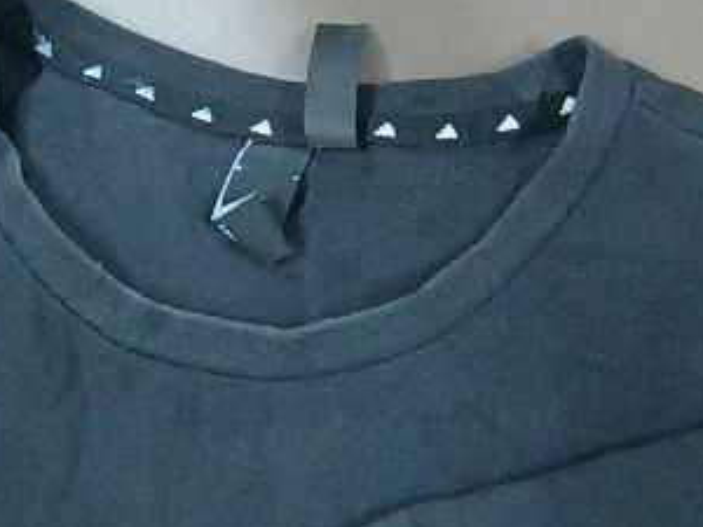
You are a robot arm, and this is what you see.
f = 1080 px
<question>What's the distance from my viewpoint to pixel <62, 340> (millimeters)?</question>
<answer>319 mm</answer>
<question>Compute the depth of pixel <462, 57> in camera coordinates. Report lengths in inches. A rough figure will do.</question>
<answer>14 in</answer>
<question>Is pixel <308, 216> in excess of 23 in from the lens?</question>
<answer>Nope</answer>
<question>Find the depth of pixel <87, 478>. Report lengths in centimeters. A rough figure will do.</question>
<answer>30 cm</answer>
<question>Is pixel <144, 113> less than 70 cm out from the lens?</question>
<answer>Yep</answer>
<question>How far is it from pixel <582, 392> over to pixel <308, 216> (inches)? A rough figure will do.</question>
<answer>4 in</answer>
